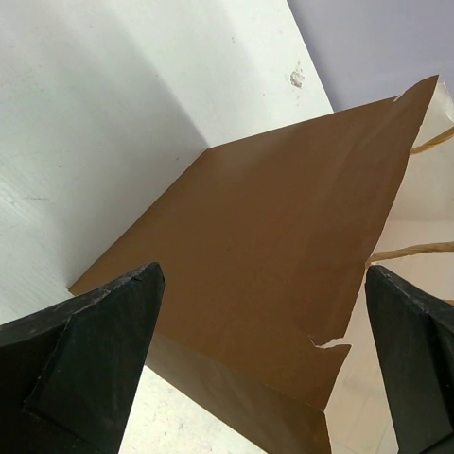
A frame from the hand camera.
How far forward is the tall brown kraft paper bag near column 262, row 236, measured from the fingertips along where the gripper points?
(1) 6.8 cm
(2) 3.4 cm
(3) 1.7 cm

1

